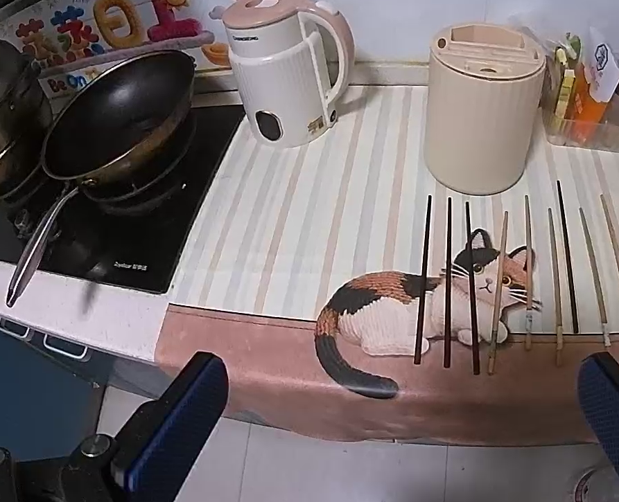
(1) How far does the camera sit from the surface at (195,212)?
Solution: Roughly 0.648 m from the viewpoint.
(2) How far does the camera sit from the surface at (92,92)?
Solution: Roughly 0.707 m from the viewpoint.
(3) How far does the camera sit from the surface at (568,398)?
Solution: Roughly 0.399 m from the viewpoint.
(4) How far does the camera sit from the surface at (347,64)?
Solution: Roughly 0.572 m from the viewpoint.
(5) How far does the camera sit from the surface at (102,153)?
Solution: Roughly 0.706 m from the viewpoint.
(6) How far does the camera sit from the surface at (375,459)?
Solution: Roughly 1.097 m from the viewpoint.
